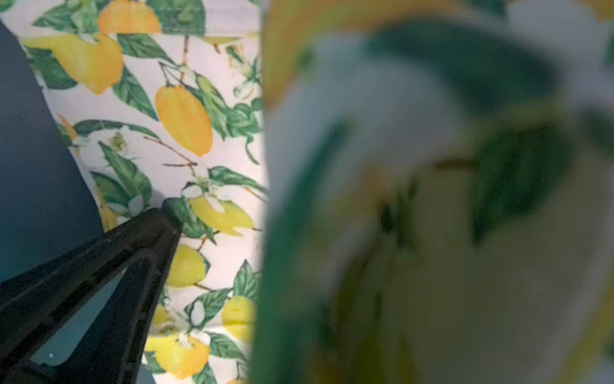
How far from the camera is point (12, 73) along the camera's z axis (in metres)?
0.149

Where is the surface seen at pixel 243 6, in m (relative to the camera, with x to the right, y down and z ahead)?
(-0.017, -0.048, 0.114)

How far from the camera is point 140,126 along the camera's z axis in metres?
0.150

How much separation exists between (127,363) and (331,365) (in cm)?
10.7

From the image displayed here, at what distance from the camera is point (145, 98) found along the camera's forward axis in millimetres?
142

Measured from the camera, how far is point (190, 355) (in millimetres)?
221

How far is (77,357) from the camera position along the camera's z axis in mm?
161

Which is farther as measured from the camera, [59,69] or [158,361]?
[158,361]

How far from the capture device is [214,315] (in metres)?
0.203

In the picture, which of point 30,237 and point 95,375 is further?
point 30,237

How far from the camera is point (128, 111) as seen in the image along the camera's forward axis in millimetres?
147

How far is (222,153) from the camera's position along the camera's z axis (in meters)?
0.151

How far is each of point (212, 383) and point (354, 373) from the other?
0.174 metres

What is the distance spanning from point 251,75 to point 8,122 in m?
0.100

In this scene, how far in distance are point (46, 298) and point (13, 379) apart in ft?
0.064

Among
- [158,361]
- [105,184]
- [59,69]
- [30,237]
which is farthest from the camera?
[158,361]

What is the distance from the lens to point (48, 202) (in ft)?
0.609

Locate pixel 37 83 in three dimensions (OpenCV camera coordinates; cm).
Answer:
(-9.1, -3.5, 14.8)

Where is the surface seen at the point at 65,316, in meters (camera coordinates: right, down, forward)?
(-0.072, 0.033, 0.140)

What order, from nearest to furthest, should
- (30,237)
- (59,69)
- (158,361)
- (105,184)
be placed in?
(59,69), (105,184), (30,237), (158,361)

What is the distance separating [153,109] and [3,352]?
0.243 feet

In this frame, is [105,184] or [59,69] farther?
[105,184]
